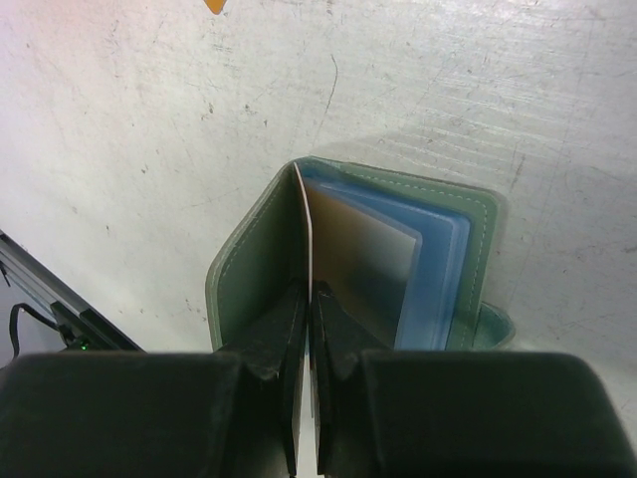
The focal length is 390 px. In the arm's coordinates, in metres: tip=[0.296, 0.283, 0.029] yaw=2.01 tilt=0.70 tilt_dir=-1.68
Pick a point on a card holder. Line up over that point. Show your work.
Card holder: at (264, 254)
Spot straight below the gripper: (326, 272)
Offset right in the image ≈ -0.011 m
Offset up in the image ≈ 0.017 m
Image right, in the arm's axes = (cos(yaw), sin(yaw)) = (cos(2.01), sin(2.01)) = (-0.425, 0.905)
Image up, in the arm's axes = (-sin(yaw), cos(yaw)) = (-0.905, -0.425)
Move = offset right · image right + offset up · image up = -0.011 · (-0.425, 0.905) + 0.017 · (-0.905, -0.425) = (-0.011, -0.017) m
Target = tip + move = (0.296, 0.283) + (-0.011, -0.017) = (0.285, 0.266) m
Length of the move = √((-0.011)² + (-0.017)²) = 0.02025 m
Lined up to begin with (within 0.02 m)? 0.02025 ≥ 0.02, so no
